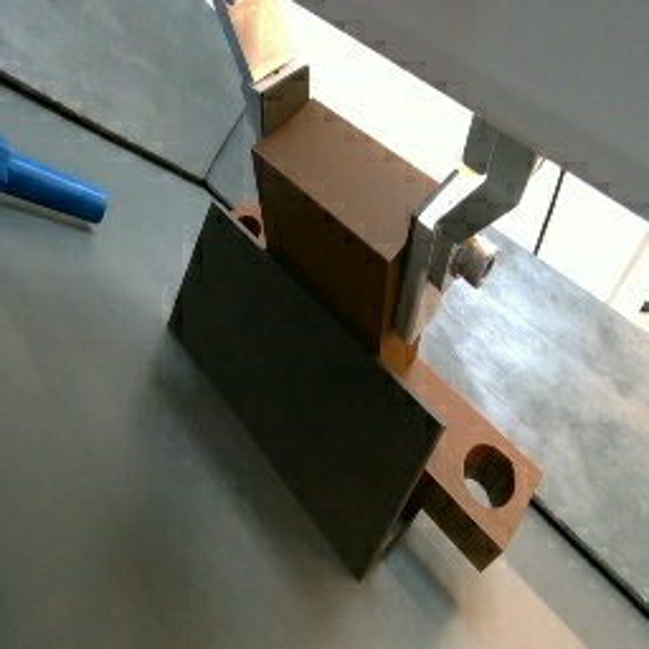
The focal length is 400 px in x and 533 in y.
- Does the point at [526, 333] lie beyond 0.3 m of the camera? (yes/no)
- Yes.
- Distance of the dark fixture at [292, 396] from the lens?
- Approximately 0.147 m.
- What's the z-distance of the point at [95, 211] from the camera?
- Approximately 0.207 m.
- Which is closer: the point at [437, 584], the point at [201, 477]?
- The point at [201, 477].
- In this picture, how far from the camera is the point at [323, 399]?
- Approximately 0.141 m.
